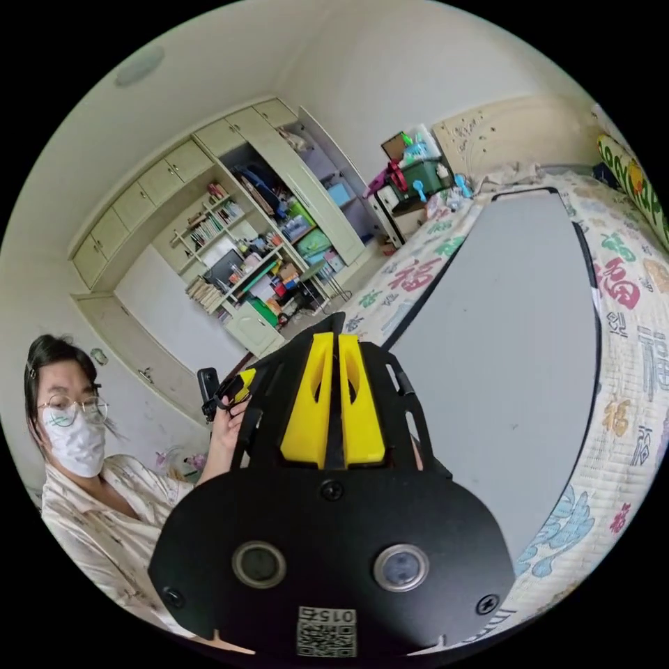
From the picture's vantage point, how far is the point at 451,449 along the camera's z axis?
322 mm

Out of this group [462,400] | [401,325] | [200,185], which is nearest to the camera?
[462,400]

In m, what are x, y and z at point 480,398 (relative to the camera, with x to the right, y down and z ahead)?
(0.331, 0.135, 0.354)

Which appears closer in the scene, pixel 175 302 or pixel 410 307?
pixel 410 307

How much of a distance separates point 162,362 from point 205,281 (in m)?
1.55

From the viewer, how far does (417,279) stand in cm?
89.7

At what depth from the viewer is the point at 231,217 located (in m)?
2.63

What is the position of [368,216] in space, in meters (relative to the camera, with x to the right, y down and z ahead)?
(0.655, -2.329, 3.246)

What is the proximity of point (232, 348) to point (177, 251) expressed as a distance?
6.598 feet

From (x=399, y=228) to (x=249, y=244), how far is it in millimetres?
2363

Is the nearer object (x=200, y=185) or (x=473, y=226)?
(x=473, y=226)

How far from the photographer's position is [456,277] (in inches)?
27.43

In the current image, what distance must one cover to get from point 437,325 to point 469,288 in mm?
214

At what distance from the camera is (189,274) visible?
8.797 feet

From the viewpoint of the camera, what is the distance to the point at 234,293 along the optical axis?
8.769ft

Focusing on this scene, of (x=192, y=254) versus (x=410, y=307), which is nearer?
(x=410, y=307)

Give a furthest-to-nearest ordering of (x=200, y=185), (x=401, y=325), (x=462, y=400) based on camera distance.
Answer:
(x=200, y=185) > (x=401, y=325) > (x=462, y=400)

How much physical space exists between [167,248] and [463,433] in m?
4.07

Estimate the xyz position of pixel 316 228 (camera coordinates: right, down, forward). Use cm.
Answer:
(-28.9, -179.5, 285.6)

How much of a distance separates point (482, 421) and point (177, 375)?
3759 mm

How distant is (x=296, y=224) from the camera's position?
2.72 metres

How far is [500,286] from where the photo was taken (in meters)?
0.51

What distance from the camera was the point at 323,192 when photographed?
2.65 metres
